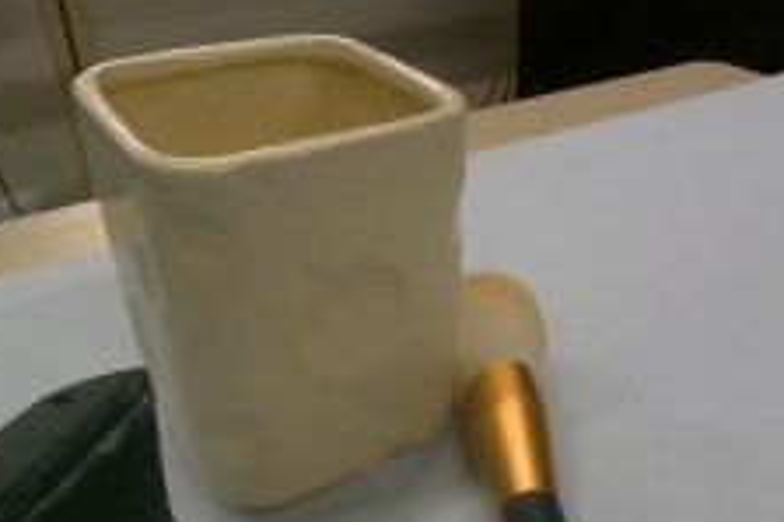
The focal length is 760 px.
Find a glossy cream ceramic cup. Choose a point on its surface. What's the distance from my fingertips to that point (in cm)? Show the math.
Where the fingertips would meet: pixel (503, 397), depth ≈ 11.4 cm
Glossy cream ceramic cup: pixel (274, 257), depth ≈ 16.9 cm
Ahead = object depth - fingertip depth = 16.9 - 11.4 = 5.5 cm
Right of the fingertips ≈ -4.6 cm
Down from the fingertips ≈ -2.7 cm
Total distance = √(ahead² + right² + down²) = √(5.5² + (-4.6)² + (-2.7)²) = 7.7 cm
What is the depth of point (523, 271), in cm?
33.4
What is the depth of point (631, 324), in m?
0.303
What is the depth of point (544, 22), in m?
1.366
